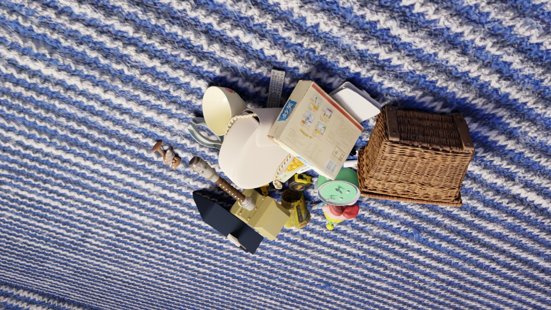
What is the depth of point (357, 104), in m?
0.92
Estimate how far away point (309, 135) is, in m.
0.90
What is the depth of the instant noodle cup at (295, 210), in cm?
125.4
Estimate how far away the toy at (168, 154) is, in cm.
117.7
